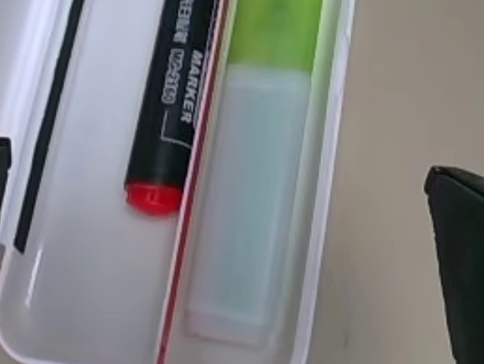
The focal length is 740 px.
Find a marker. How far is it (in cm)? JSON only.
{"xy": [166, 124], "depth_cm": 21.5}
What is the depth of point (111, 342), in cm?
20.9
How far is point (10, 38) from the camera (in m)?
0.222
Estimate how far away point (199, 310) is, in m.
0.208
